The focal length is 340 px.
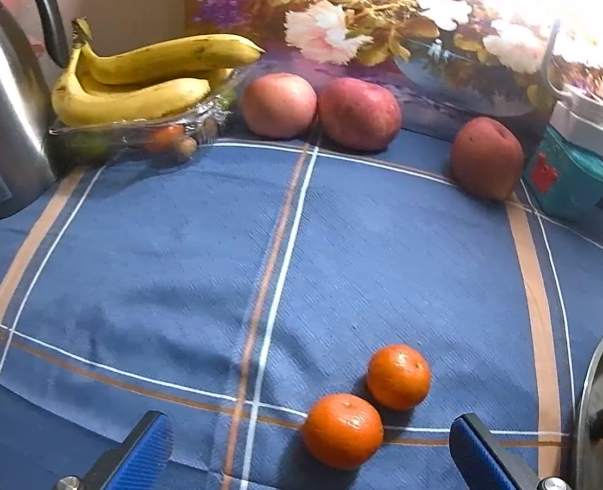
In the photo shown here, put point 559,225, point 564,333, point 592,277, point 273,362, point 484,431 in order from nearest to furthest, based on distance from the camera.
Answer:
point 484,431 → point 273,362 → point 564,333 → point 592,277 → point 559,225

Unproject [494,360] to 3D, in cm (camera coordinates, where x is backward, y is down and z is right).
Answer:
(-19.1, 7.3, 13.3)

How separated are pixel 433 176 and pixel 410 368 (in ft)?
0.69

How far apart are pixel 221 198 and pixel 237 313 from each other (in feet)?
0.35

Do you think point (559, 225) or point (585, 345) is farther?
point (559, 225)

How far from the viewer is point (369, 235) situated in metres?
0.25

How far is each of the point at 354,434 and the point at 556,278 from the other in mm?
247

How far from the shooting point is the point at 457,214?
0.27 metres

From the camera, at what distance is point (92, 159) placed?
29.4cm

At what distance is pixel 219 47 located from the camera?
0.834 feet

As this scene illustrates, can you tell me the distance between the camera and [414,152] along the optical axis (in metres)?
0.33

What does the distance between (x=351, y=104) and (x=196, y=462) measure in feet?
0.98

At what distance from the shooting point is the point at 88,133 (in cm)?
26.3

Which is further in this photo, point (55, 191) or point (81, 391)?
point (55, 191)

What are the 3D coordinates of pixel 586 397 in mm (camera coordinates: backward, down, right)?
(-144, 89, 193)

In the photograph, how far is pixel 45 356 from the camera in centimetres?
17.3

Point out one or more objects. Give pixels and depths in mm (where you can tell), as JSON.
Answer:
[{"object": "bench", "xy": [140, 270], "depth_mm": 219}, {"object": "floral painting", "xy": [412, 4]}]

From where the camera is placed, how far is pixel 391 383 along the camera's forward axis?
0.512ft
